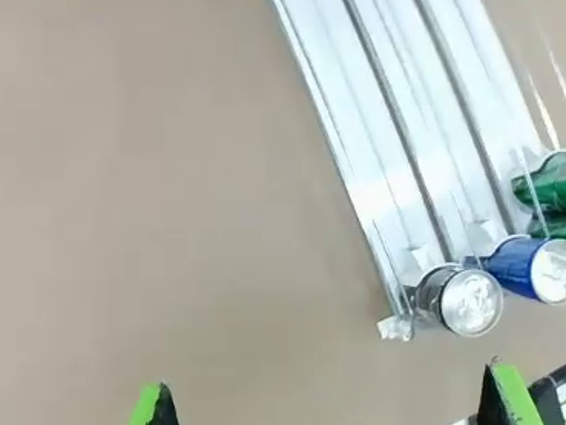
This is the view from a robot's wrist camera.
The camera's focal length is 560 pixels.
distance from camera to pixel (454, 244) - 20.6 inches
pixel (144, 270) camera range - 19.9 inches
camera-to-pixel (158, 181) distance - 20.1 inches
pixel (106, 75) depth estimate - 20.1 inches
